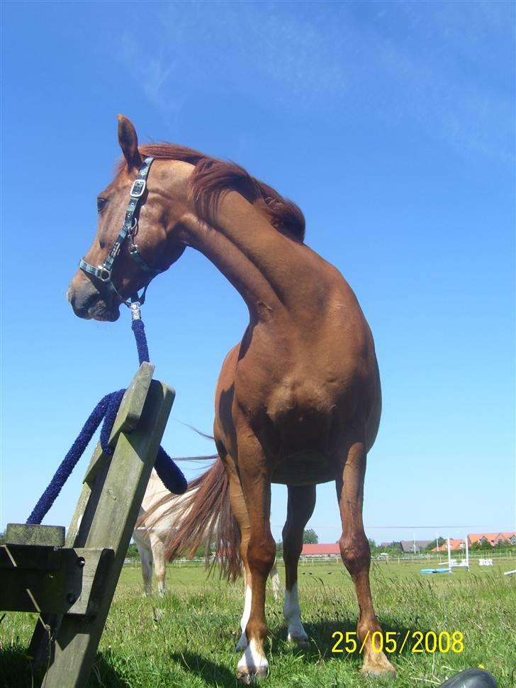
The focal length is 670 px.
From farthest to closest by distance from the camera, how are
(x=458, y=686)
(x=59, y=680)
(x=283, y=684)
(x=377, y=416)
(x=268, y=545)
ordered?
(x=377, y=416) > (x=268, y=545) > (x=283, y=684) > (x=458, y=686) > (x=59, y=680)

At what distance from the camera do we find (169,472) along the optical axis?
2707 mm

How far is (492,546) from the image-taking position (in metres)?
51.4

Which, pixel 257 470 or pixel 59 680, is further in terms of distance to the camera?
pixel 257 470

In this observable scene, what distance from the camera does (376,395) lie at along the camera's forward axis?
13.3 feet

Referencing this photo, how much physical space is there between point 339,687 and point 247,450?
1298 millimetres

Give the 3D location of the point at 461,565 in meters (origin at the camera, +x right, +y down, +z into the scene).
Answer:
(8.02, 8.71, 26.50)

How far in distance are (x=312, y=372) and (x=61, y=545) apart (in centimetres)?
167

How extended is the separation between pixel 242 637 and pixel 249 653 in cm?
75

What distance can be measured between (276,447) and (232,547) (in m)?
2.62

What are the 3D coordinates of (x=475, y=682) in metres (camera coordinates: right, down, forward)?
(0.79, 1.23, 2.45)

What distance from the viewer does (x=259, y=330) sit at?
3.88 meters

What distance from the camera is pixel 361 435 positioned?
381cm

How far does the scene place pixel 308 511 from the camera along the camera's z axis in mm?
5207

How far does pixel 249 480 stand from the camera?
150 inches

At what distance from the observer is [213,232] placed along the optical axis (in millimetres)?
4012

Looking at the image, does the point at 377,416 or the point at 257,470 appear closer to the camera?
the point at 257,470

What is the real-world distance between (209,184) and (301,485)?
2.38m

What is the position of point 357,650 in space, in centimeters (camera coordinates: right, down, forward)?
(55, 170, 374)

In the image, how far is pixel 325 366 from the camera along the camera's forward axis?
3.67m

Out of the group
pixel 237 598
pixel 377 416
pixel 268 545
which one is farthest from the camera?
pixel 237 598

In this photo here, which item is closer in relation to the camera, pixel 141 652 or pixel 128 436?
pixel 128 436

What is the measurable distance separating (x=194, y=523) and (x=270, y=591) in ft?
8.87
